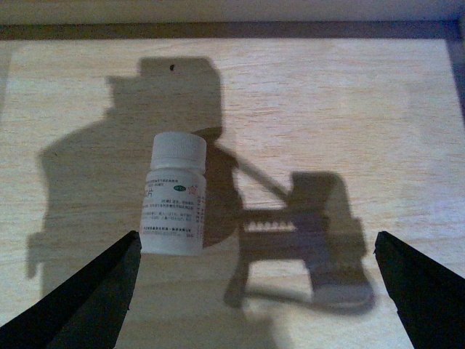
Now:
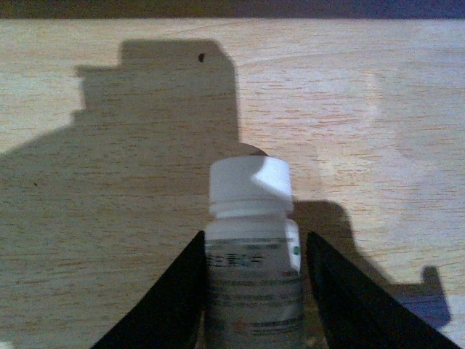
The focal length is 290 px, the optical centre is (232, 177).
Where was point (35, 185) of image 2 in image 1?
[57, 155]
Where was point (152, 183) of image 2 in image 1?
[139, 155]
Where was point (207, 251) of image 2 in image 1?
on the gripper
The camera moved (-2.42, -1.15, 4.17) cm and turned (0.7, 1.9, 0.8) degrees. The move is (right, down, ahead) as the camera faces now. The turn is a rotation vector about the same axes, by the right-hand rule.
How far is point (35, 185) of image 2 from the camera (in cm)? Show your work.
In image 1: (57, 155)
Lens distortion: small
Corrected for the turn = (57, 155) rotated by (-0.7, -1.9, -0.8) degrees = (43, 161)
Disparity in y = 161 − 185 = -24 px
Pixels from centre = 161 − 177 = -16 px
Depth = (focal length × move down − pixels from centre × move ahead) ÷ disparity = (290 × (-1.15) − (-16) × 4.17) ÷ (-24) = (-333.5 − (-66.72)) ÷ (-24) = -266.78 ÷ (-24) = 11.1 cm
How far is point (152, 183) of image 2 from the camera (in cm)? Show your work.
In image 1: (139, 155)
Lens distortion: small
Corrected for the turn = (139, 155) rotated by (-0.7, -1.9, -0.8) degrees = (128, 160)
Disparity in x = 128 − 152 = -24 px
Pixels from centre = 128 − 232 = -104 px
Depth = (focal length × move right − pixels from centre × move ahead) ÷ disparity = (290 × (-2.42) − (-104) × 4.17) ÷ (-24) = (-701.8 − (-433.68)) ÷ (-24) = -268.12 ÷ (-24) = 11.2 cm
